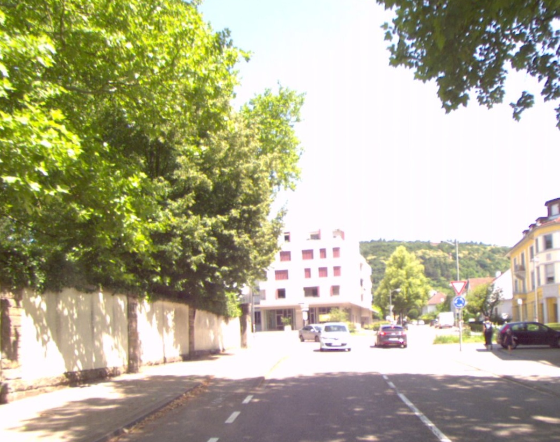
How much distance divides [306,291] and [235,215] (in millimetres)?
60124

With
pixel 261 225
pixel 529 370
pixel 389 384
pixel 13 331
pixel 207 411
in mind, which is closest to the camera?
pixel 207 411

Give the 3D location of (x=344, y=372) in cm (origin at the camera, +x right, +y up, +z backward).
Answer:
(215, -506, -1565)

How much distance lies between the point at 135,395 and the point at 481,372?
34.0 ft

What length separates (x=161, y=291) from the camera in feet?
58.8

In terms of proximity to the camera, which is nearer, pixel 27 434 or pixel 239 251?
pixel 27 434

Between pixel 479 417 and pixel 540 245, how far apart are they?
4818cm

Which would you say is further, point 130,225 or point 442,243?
point 442,243

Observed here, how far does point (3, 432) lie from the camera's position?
7368 mm

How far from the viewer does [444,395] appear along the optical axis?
1024cm

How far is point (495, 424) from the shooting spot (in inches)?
280

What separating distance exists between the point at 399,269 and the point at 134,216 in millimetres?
66382

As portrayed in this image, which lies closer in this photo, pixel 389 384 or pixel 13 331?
pixel 13 331

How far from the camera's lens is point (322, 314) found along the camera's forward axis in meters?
73.1

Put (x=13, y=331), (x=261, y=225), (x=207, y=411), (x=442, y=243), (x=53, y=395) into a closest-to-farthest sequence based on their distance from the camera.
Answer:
(x=207, y=411), (x=13, y=331), (x=53, y=395), (x=261, y=225), (x=442, y=243)

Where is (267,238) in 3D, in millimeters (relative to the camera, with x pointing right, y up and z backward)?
(-418, -756, -19086)

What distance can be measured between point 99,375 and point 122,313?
226 cm

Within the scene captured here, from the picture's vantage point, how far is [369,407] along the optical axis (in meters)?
9.00

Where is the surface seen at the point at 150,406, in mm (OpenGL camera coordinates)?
(-2518, -3605, -9195)

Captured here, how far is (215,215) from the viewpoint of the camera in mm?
20063

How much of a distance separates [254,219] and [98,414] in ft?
36.7

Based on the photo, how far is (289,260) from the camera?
7652 cm

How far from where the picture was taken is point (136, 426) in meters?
7.56
